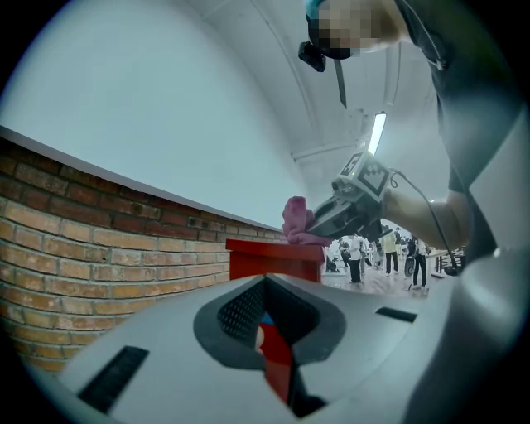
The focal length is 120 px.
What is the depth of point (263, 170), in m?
1.028
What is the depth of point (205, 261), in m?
0.573
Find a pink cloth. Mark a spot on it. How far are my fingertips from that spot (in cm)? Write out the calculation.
Where the fingertips would meet: pixel (273, 269), depth ≈ 11.0 cm
Pink cloth: pixel (299, 219), depth ≈ 21.3 cm
Forward = object depth − fingertip depth = 21.3 − 11.0 = 10.3 cm
Right of the fingertips ≈ 5.2 cm
Down from the fingertips ≈ -4.1 cm
Distance = √(forward² + right² + down²) = √(10.3² + 5.2² + (-4.1)²) = 12.2 cm
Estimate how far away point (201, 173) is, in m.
0.484
